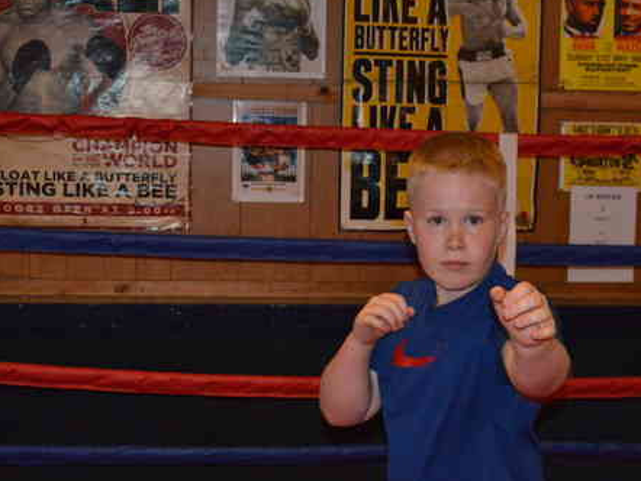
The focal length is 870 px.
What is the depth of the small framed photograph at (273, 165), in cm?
293.6
